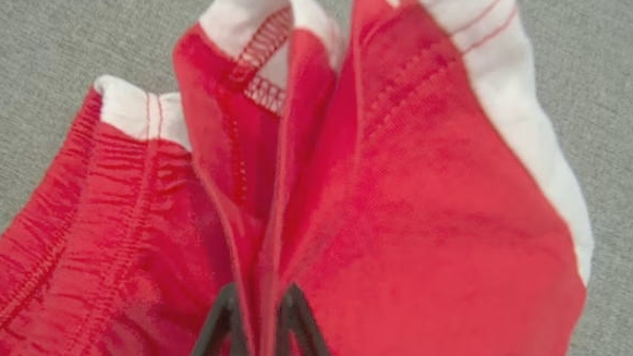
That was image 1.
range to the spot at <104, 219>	0.134 m
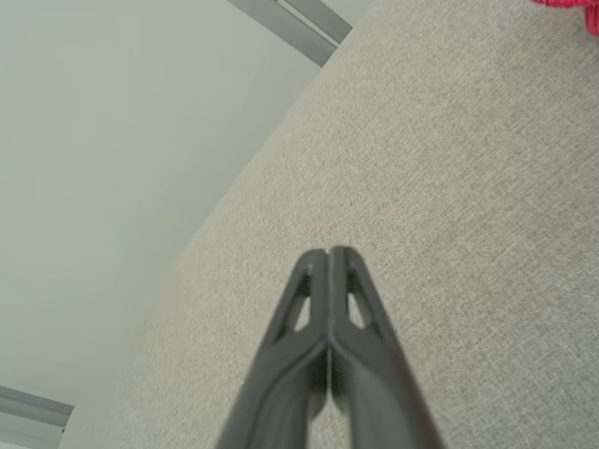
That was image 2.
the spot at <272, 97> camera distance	0.807 m
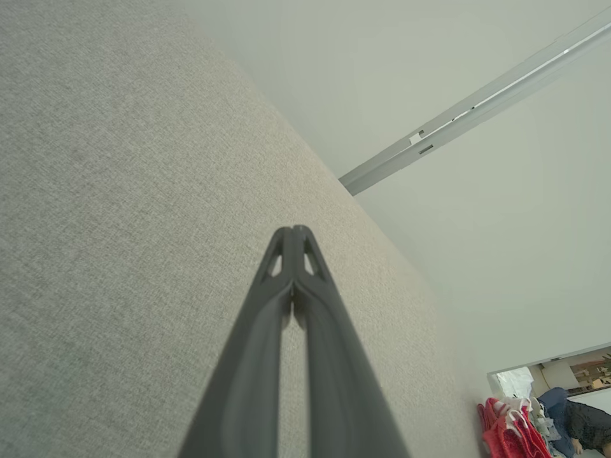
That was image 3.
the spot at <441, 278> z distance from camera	1.035 m
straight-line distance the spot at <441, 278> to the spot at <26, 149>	1.079 m
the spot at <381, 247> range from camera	0.525 m
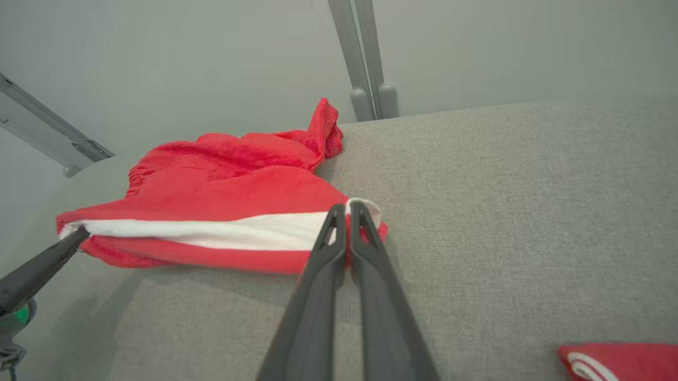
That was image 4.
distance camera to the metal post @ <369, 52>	0.539 m
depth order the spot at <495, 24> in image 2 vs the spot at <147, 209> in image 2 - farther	The spot at <147, 209> in image 2
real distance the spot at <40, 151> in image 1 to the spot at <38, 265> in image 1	0.051 m
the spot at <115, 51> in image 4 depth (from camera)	0.603 m
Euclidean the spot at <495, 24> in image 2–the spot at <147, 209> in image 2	0.750 m
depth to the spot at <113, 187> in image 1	0.137 m
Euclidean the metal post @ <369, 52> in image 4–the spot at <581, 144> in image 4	0.412 m
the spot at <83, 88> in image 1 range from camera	0.195 m
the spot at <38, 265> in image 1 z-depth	0.151 m
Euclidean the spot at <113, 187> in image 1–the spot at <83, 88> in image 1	0.075 m
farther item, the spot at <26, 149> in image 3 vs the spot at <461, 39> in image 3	The spot at <461, 39> in image 3
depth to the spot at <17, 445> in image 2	1.045 m
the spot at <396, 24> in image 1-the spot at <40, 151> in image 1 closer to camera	The spot at <396, 24> in image 1
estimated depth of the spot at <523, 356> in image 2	0.177 m
